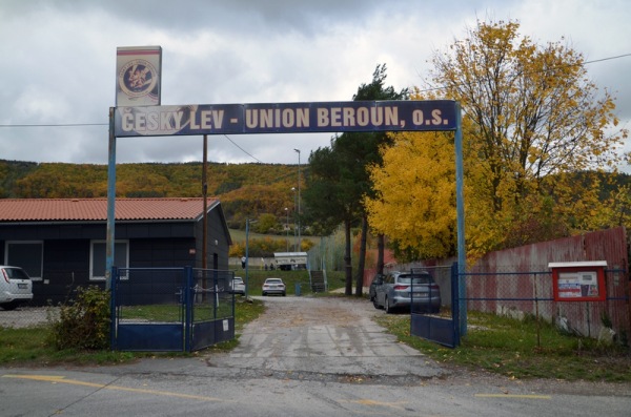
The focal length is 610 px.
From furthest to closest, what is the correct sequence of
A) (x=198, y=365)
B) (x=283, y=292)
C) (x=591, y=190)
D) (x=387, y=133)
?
(x=283, y=292), (x=387, y=133), (x=591, y=190), (x=198, y=365)

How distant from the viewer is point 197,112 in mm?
14344

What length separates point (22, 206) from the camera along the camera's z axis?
2744 cm

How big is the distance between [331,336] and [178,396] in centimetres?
753

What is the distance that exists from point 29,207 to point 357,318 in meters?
15.8

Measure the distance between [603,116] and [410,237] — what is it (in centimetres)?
892

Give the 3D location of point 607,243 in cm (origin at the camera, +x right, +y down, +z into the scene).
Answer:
(615, 73, 1293)

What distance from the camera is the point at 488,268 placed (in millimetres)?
22719

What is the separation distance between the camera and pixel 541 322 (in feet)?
54.2

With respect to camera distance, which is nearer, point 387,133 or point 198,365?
point 198,365

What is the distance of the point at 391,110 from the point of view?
1432 cm

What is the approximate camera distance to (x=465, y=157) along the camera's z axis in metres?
23.6

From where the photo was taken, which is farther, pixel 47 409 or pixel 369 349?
pixel 369 349

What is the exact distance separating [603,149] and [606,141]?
316 millimetres

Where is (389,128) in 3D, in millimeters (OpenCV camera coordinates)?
(1728, -1862, 14305)

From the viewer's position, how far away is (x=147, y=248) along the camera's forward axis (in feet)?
84.7

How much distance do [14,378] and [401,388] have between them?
637cm

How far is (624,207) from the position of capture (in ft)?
63.0

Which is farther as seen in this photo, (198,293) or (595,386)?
(198,293)

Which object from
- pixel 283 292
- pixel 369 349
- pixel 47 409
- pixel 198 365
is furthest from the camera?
pixel 283 292

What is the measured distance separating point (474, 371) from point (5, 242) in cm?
2144

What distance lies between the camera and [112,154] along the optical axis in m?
14.2

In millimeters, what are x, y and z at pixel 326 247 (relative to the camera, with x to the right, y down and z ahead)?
(1341, 4726, 74562)
